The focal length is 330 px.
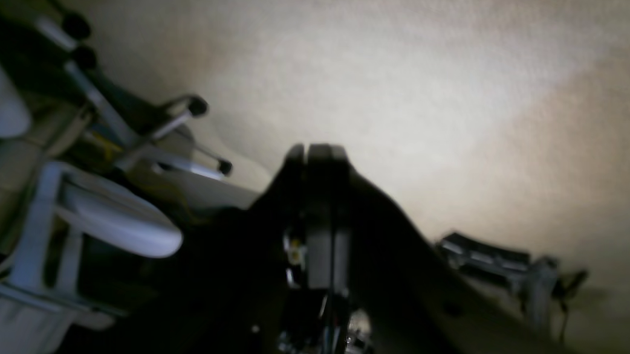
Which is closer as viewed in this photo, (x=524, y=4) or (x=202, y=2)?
(x=524, y=4)

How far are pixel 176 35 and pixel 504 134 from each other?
940 mm

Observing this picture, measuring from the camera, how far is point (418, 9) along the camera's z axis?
0.692 m

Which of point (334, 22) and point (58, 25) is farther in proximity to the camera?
point (58, 25)

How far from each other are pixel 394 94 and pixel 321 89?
20.2cm

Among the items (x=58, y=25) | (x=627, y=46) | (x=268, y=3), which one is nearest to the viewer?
(x=627, y=46)

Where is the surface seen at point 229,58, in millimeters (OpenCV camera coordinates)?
(-242, -336, 959)

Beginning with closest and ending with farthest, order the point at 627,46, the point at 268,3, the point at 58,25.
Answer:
1. the point at 627,46
2. the point at 268,3
3. the point at 58,25

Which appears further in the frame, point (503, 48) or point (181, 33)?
point (181, 33)

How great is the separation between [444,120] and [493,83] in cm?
15.6

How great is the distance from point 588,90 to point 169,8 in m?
1.029

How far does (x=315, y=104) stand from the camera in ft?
3.263

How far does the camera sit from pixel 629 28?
0.591 meters

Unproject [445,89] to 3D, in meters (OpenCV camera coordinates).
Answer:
(0.325, -0.216, 0.816)

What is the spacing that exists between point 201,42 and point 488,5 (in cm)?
72.5

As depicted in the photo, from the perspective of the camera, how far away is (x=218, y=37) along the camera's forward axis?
0.918 metres

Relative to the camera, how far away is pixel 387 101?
897 millimetres

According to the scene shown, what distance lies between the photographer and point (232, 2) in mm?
821

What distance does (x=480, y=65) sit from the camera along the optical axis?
73.8 cm

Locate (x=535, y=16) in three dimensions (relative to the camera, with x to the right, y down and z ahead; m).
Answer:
(0.425, -0.309, 0.628)

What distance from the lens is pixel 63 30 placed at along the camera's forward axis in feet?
3.493

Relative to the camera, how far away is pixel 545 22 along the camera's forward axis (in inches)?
24.80

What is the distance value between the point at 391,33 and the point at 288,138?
1.735ft
